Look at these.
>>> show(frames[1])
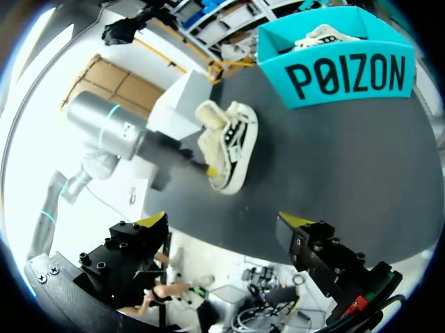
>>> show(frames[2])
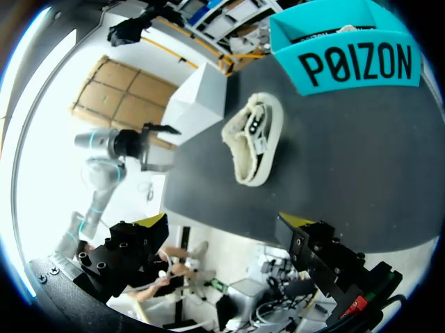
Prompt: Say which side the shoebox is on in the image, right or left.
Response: right

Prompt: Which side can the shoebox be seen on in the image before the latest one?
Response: right

